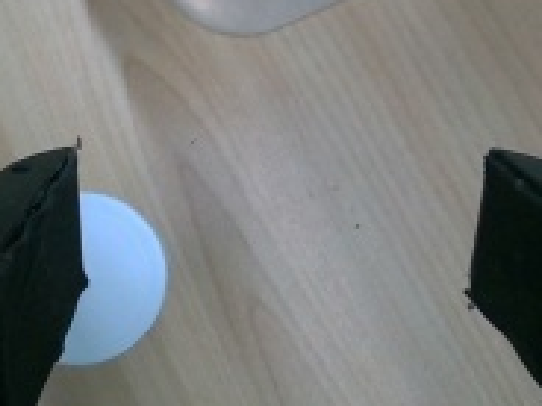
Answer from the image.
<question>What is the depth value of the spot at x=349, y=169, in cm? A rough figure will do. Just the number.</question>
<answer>22</answer>
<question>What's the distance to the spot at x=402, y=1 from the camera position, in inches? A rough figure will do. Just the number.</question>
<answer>9</answer>
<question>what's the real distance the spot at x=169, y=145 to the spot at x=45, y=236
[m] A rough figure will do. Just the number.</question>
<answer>0.12</answer>
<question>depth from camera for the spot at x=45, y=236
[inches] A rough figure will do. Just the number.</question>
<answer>3</answer>
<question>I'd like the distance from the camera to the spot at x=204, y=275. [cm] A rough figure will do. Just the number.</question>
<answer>21</answer>
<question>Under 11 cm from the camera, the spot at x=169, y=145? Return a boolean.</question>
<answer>false</answer>
